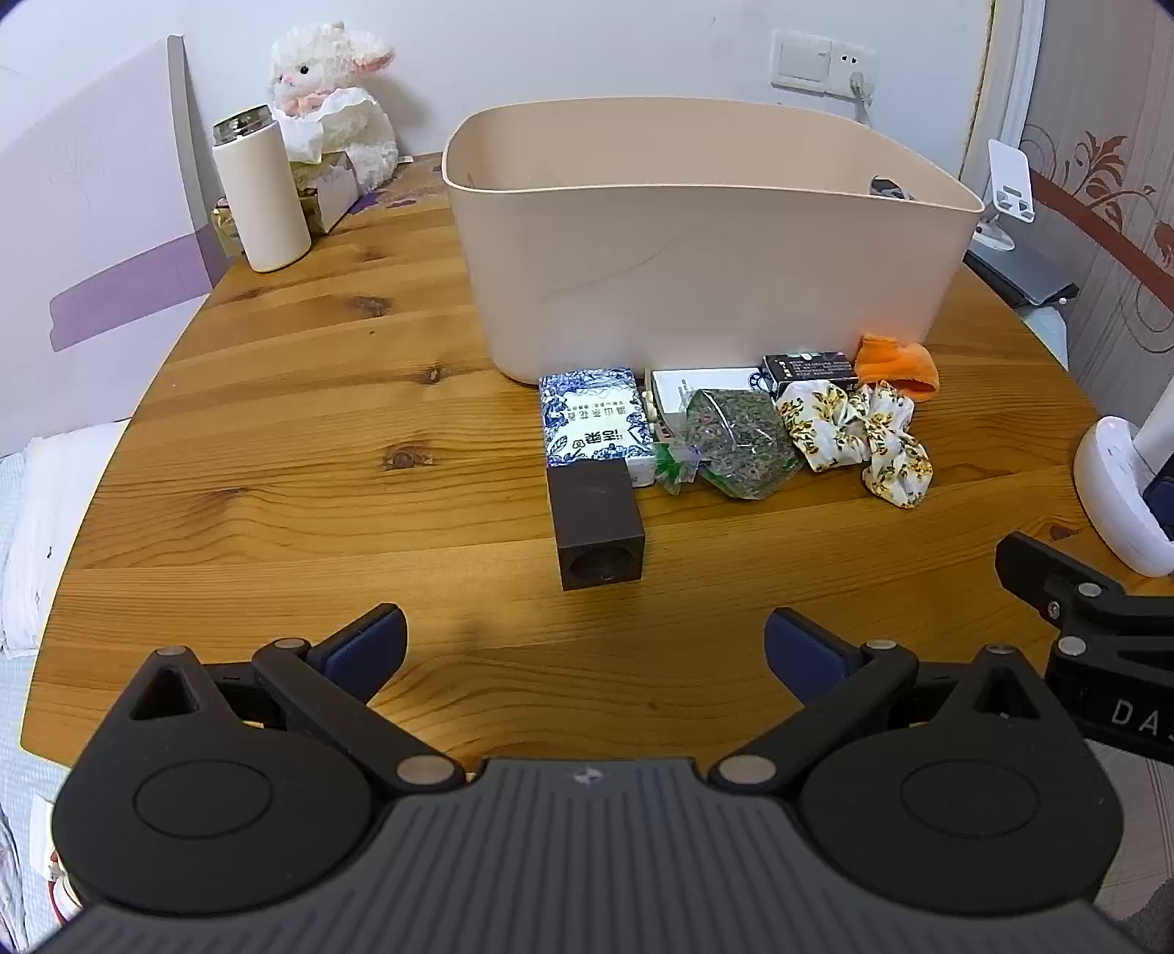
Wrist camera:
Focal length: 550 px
[request] Sanity check: how long is the dark square block at pixel <596, 523> really? Measure in mm.
[reply] Approx. 50 millimeters.
[request] Which is further into the scene, the blue-and-white patterned box at pixel <596, 424> or the wooden table at pixel <293, 410>?
[reply] The wooden table.
[request] Distance of the beige bin at pixel <704, 257> from the lens? Measure in mm.
[reply] Approx. 239 millimeters.
[request] Wider than 80 millimeters? I mean the dark square block at pixel <596, 523>. True or false?
[reply] False.
[request] Find the depth of the small black box at pixel <809, 372>. Measure in mm.
[reply] Approx. 269 millimeters.
[request] Which is the more distant of the white bottle at pixel <261, 195> and the dark square block at pixel <596, 523>?
[reply] The white bottle.
